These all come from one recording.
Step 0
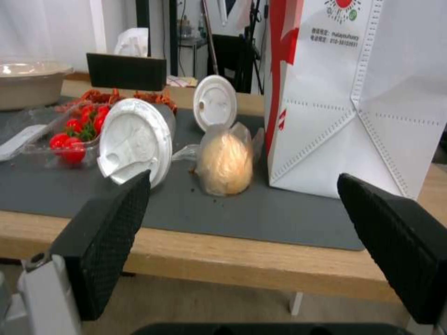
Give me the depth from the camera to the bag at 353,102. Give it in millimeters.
270
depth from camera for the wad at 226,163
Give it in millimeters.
292
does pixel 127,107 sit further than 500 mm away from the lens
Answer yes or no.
No.
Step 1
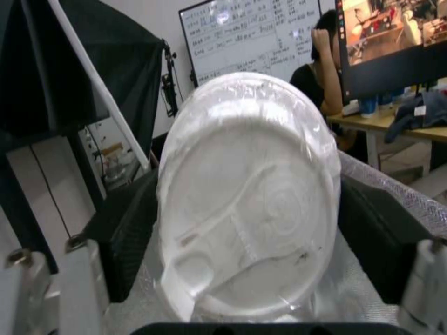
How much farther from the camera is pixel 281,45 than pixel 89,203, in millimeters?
1334
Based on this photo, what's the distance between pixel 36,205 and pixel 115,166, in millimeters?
1046
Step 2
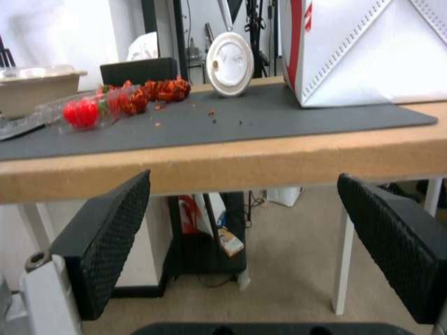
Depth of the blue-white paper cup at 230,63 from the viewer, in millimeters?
426
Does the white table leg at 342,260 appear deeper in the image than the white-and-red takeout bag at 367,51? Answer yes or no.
Yes.
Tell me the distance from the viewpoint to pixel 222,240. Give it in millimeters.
1236
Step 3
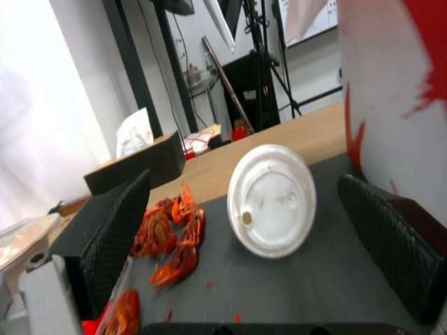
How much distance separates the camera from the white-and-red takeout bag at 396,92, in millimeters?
148
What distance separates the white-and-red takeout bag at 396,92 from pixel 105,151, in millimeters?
687
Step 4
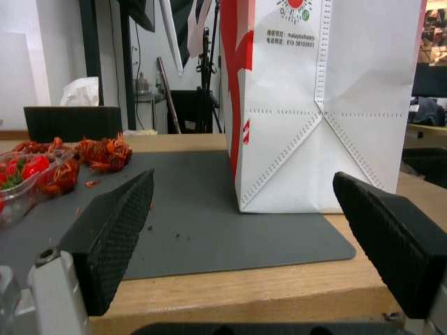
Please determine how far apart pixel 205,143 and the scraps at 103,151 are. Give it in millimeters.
273
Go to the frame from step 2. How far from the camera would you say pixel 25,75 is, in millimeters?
463
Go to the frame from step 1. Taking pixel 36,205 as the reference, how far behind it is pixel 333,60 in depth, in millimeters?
586
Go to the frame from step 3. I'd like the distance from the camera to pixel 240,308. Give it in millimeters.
212
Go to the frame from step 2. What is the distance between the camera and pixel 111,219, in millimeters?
83
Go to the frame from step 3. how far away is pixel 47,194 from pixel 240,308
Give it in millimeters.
748
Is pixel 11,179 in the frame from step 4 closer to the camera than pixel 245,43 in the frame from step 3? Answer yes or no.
Yes.
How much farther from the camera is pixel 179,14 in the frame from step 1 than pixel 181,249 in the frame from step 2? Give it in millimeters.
969
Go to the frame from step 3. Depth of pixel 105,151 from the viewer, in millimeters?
656
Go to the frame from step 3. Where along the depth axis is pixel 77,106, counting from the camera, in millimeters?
595
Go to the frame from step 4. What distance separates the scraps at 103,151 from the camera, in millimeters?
471
